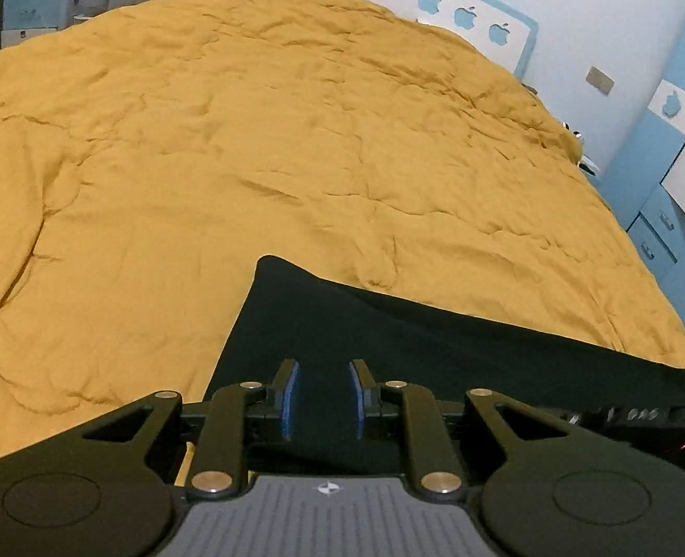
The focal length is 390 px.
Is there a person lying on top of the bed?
No, nobody is
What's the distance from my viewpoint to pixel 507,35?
around 139.6 cm
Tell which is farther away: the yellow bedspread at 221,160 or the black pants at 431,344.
the yellow bedspread
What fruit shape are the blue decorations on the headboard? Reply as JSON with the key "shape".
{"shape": "apple"}
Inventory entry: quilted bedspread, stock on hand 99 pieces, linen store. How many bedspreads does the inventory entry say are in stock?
99 pieces
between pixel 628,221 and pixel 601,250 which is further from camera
pixel 628,221
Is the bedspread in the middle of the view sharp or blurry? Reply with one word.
Sharp
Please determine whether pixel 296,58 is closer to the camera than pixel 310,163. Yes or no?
no
